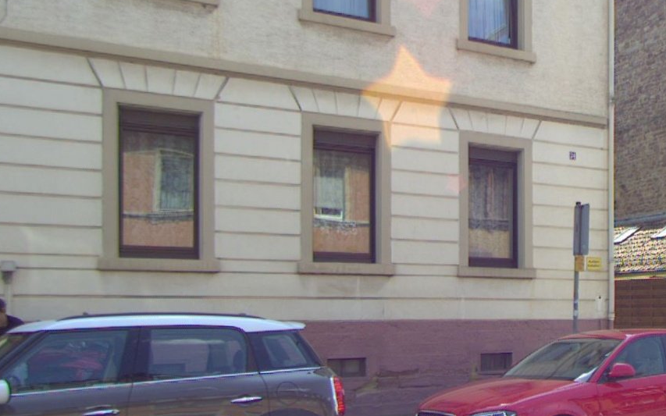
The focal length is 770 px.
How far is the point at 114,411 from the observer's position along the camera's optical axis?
542 centimetres

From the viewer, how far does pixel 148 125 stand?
10222 millimetres

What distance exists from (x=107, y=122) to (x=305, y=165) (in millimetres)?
2419

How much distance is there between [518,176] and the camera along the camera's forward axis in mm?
11693

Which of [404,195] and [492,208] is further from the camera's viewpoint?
[492,208]

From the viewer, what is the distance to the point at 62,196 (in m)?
9.67

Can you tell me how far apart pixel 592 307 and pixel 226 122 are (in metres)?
6.22

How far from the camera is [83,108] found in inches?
388

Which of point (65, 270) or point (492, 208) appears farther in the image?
point (492, 208)

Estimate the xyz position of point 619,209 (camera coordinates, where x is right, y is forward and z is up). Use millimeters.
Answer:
(10215, 26430, 43)

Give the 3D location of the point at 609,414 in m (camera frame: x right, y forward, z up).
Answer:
(2.51, 6.59, -1.80)

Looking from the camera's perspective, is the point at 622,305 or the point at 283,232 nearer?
the point at 283,232

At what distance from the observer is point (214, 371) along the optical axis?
23.1ft

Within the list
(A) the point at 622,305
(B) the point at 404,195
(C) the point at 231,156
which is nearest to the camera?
(C) the point at 231,156

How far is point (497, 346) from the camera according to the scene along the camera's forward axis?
11250 mm

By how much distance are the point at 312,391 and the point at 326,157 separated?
5936 millimetres

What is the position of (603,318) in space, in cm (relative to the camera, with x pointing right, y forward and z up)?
(436, 1189, -169)

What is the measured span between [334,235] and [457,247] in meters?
1.79

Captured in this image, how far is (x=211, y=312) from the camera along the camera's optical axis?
32.9ft

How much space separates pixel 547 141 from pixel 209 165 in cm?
518

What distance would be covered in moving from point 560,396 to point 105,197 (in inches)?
234

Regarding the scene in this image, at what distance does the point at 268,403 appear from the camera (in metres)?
5.70

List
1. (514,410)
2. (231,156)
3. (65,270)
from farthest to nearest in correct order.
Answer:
(231,156)
(65,270)
(514,410)
